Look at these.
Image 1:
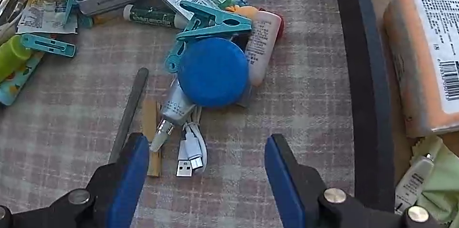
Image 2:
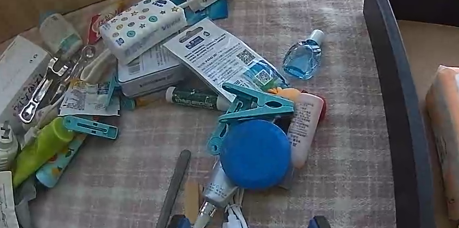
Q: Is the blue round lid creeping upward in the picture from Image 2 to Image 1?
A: Yes
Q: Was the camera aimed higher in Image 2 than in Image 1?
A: Yes
